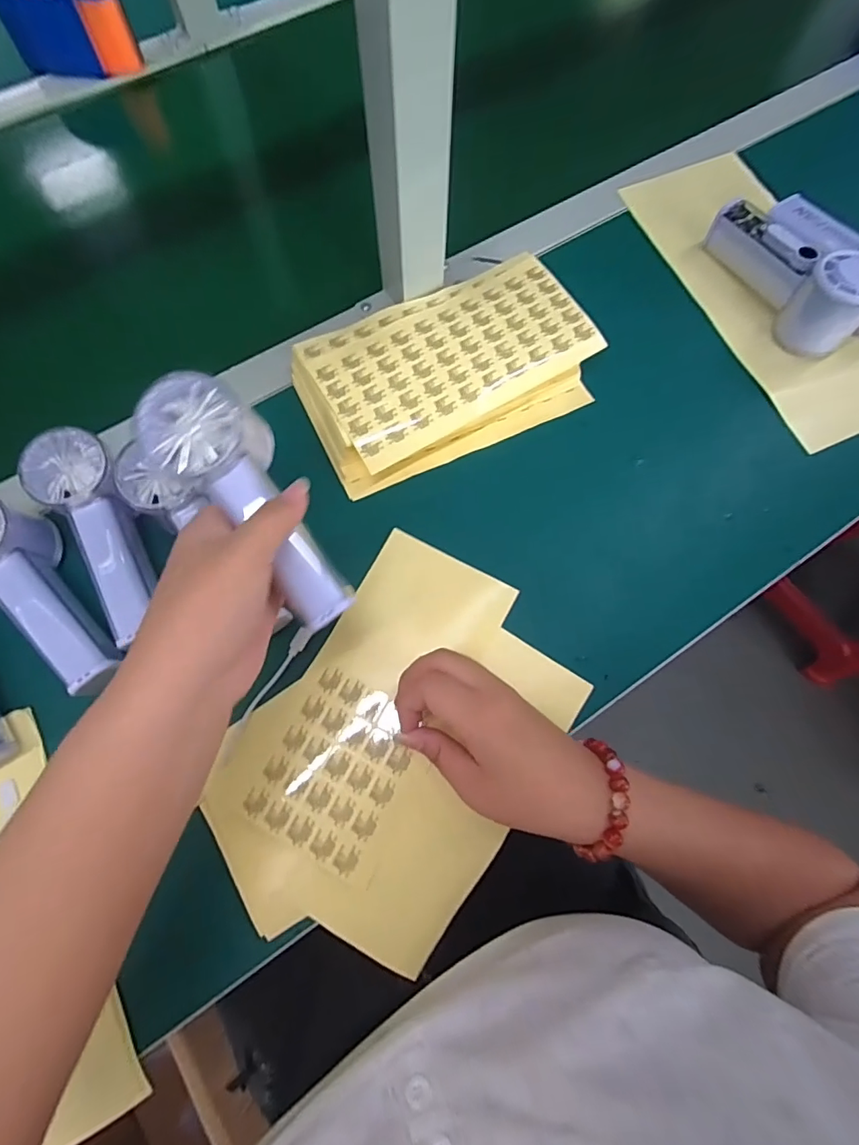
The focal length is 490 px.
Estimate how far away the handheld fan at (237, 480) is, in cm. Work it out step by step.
Opposite edges: (147, 390), (353, 601)
True span ≈ 16.7 cm
Span in the image = √((353 - 147)² + (601 - 390)²) = 295 px
Depth = focal length · true span / span in the image = 490 · 16.7 / 295 = 27.7 cm
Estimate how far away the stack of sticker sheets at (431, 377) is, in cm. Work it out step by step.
Opposite edges: (314, 429), (589, 316)
True span ≈ 24.3 cm
Span in the image = √((589 - 314)² + (429 - 316)²) = 297 px
Depth = focal length · true span / span in the image = 490 · 24.3 / 297 = 40.1 cm
